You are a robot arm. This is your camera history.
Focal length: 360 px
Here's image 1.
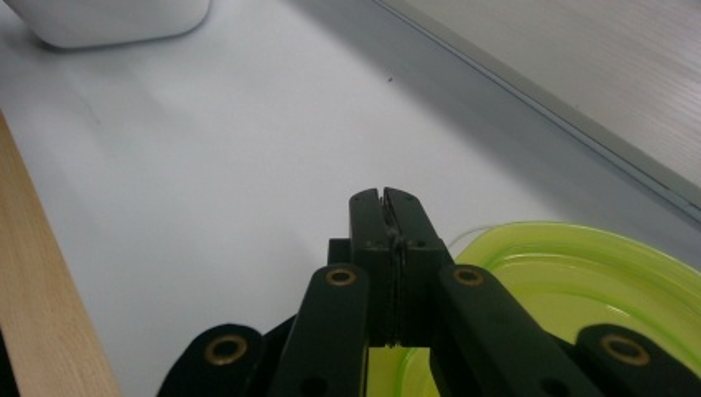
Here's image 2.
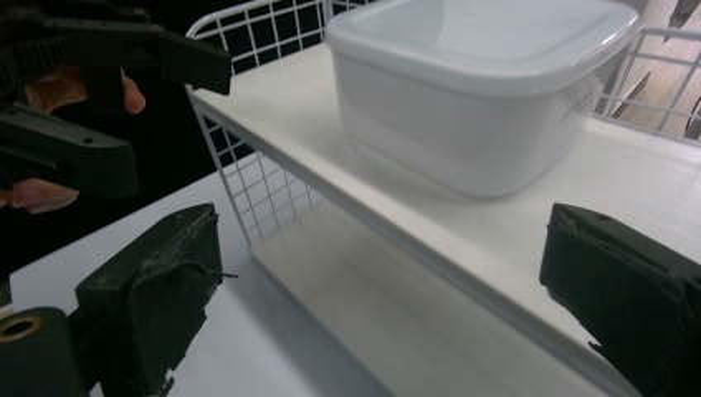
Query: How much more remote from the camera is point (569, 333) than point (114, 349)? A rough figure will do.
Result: 5 cm
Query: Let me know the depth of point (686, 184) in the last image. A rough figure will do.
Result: 17 cm
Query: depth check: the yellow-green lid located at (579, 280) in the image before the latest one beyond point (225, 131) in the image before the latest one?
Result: no
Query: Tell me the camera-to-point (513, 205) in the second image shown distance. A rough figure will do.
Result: 16 cm
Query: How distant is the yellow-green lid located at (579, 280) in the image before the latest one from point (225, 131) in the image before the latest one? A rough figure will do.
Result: 19 cm
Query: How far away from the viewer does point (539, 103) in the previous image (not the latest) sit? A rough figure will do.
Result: 20 cm
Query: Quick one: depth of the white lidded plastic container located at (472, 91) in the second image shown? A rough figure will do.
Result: 13 cm
